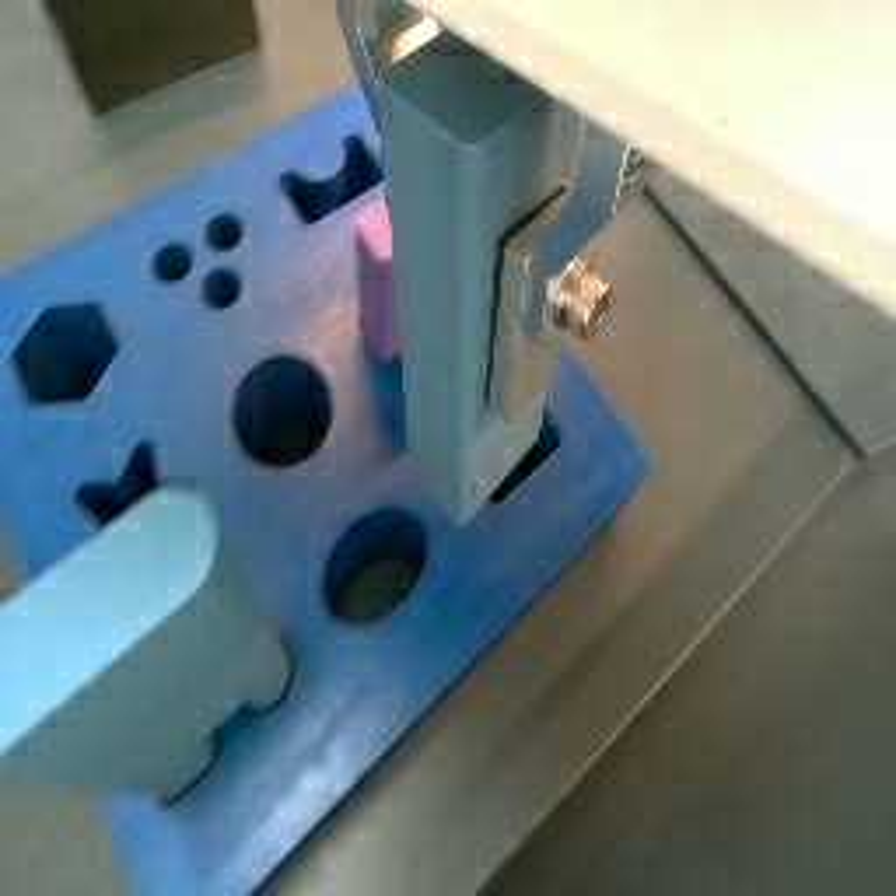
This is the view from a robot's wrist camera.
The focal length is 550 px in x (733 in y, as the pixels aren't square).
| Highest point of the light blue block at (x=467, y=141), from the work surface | 19cm |
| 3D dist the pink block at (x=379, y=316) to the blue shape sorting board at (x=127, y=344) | 11cm |
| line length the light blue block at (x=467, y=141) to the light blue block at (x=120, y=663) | 10cm |
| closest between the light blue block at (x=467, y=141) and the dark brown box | the light blue block |
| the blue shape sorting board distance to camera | 24cm |
